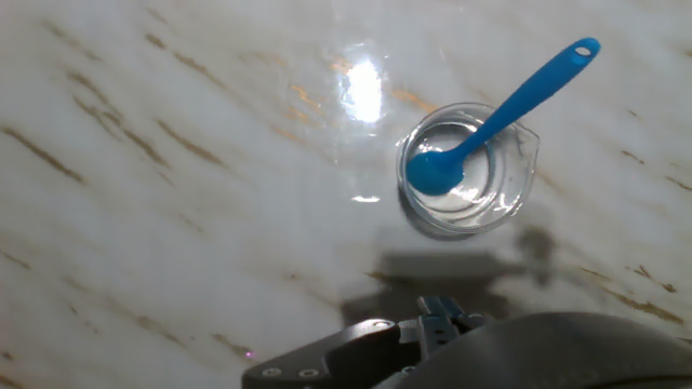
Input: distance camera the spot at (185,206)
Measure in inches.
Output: 16.9in.
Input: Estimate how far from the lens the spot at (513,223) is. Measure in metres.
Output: 0.421m.
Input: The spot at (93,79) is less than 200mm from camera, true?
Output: No.
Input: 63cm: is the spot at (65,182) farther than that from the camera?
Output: No.
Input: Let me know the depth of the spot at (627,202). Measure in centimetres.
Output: 41.7cm.
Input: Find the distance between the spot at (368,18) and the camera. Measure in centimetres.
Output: 41.4cm.
